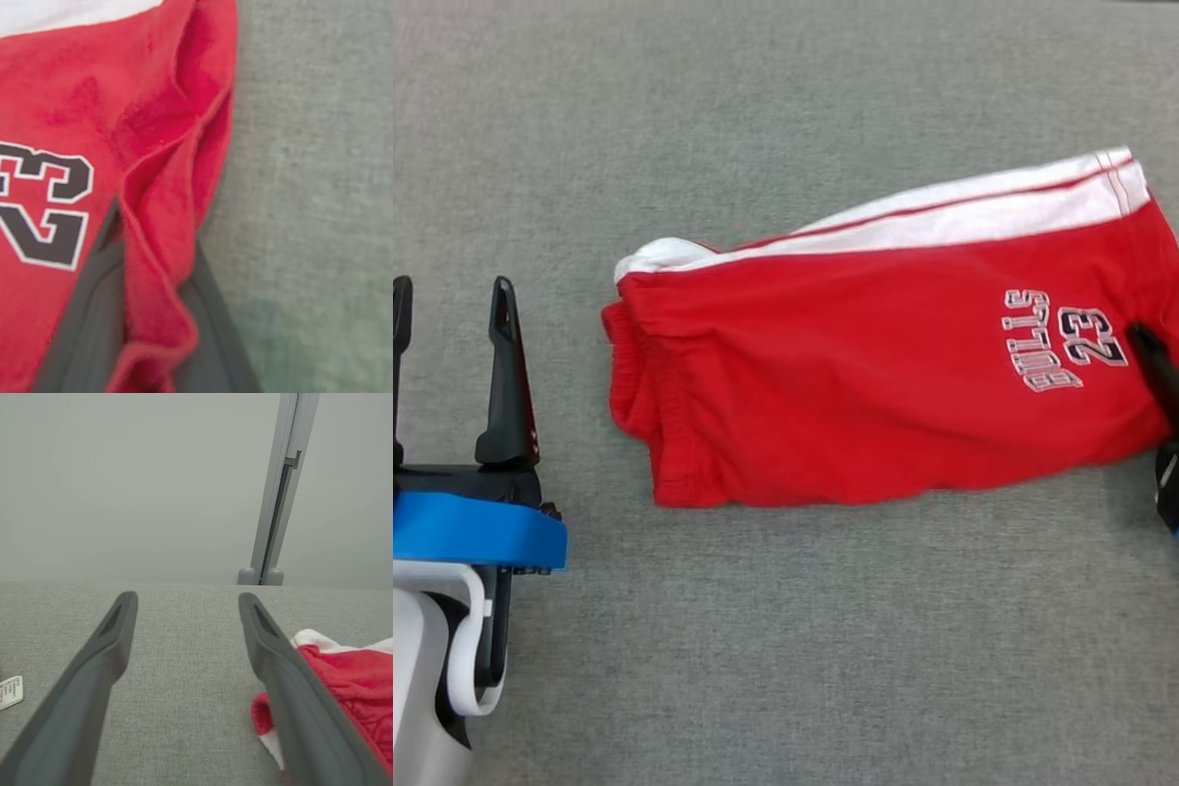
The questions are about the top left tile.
I'd like to know the distance between the surface at column 304, row 63 and the surface at column 269, row 265. Use metres. A rough figure will do. Answer: They're about 0.06 metres apart.
Do you think the surface at column 288, row 48 or the surface at column 271, row 237 is closer to the camera? Answer: The surface at column 271, row 237, by the look of it.
What is the depth value of the surface at column 272, row 168, in metres? A rough figure will do. Answer: Roughly 0.10 metres.
